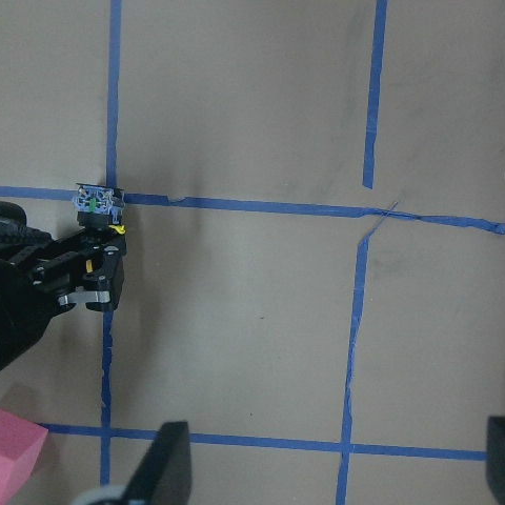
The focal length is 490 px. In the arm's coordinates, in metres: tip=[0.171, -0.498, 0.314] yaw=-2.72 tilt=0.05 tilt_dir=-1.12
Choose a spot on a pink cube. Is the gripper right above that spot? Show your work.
Pink cube: at (0, 444)
Going straight down, the gripper lands at: (314, 294)
Offset right in the picture: about -0.293 m
Offset up in the picture: about -0.126 m
Picture right, in the arm's axes = (cos(yaw), sin(yaw)) = (cos(-2.72), sin(-2.72)) = (-0.912, -0.409)
Picture up, in the arm's axes = (-sin(yaw), cos(yaw)) = (0.409, -0.912)
Move = offset right * picture right + offset up * picture up = -0.293 * (-0.912, -0.409) + (-0.126) * (0.409, -0.912) = (0.216, 0.235) m
New position = tip + move = (0.171, -0.498) + (0.216, 0.235) = (0.387, -0.263) m
Distance to move = sqrt(0.216^2 + 0.235^2) = 0.319 m
Lined up (within 0.02 m)? 0.319 >= 0.02, so no
